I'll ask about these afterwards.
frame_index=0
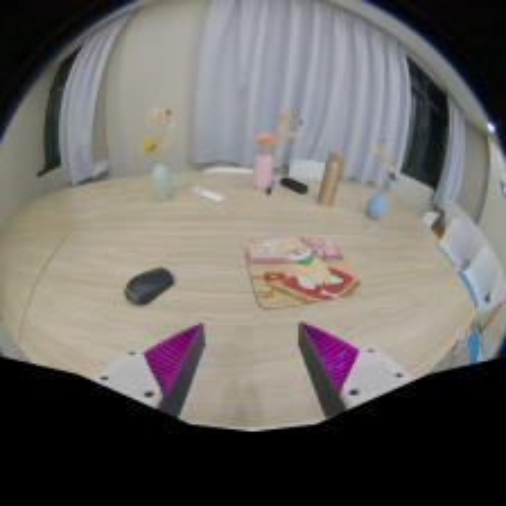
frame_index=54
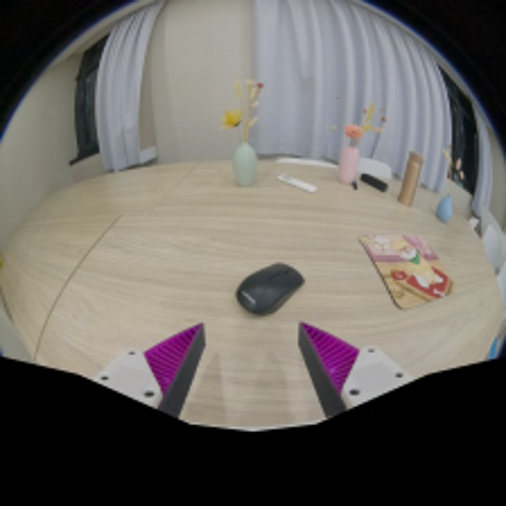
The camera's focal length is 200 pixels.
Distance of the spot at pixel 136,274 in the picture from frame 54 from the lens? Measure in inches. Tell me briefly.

About 12.2 in from the camera.

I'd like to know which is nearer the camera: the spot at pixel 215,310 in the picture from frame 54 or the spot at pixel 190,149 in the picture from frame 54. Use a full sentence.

The closer one is the spot at pixel 215,310 in the picture from frame 54.

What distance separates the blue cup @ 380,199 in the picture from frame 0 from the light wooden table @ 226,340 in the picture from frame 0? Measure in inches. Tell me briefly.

Looks like 29.1 in.

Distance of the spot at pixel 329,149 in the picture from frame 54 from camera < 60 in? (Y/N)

Y.

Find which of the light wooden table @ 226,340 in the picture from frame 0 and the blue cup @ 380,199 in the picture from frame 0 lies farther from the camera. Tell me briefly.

The more distant is the blue cup.

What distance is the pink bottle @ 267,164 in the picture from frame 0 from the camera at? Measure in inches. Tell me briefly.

The depth is 26.9 in.

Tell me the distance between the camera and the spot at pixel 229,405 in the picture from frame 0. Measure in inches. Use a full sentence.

The spot at pixel 229,405 in the picture from frame 0 sits about 8.5 in away.

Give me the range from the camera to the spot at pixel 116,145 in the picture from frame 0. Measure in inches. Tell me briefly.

39.1 in, roughly.

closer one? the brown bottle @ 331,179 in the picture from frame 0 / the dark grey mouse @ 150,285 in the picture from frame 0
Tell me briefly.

Going with the dark grey mouse.

